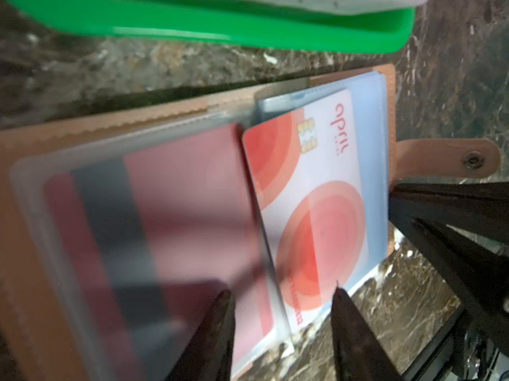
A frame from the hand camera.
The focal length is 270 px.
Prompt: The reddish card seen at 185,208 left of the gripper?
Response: yes

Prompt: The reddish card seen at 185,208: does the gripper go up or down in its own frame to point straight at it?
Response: up

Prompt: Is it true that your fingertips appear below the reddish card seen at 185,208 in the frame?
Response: yes

